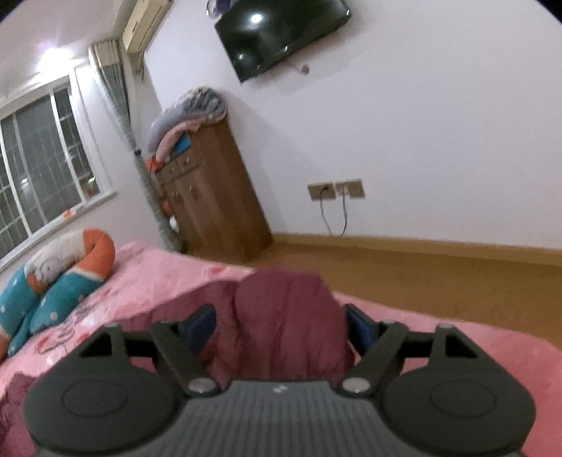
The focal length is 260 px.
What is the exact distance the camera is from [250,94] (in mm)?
1195

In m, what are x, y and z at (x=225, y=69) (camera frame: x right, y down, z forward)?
(-0.313, -0.980, 1.196)

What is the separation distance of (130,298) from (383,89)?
999 millimetres

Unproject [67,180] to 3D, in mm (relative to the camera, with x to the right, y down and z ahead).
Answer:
(-1868, -563, 1653)

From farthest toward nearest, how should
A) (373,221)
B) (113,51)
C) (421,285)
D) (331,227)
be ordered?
1. (113,51)
2. (331,227)
3. (373,221)
4. (421,285)

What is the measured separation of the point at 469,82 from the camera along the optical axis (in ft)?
1.770

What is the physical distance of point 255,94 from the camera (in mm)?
1179

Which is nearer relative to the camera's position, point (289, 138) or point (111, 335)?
point (111, 335)

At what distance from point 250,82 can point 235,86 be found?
129 millimetres

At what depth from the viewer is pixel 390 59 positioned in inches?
26.89

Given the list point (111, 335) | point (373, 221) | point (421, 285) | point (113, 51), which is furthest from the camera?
point (113, 51)

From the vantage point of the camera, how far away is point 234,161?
1.489 m

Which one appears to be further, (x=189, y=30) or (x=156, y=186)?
(x=156, y=186)

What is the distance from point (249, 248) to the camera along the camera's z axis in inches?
63.33

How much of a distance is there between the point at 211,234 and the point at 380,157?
3.837 feet

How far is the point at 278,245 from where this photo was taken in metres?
1.661

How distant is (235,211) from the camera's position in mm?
1532

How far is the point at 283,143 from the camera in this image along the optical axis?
1.245m

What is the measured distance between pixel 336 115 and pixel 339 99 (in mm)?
74

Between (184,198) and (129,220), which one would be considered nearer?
(184,198)

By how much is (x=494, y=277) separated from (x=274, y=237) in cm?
129.6

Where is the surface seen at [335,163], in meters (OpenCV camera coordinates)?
(0.237, -0.363, 1.104)

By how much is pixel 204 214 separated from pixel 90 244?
992 millimetres
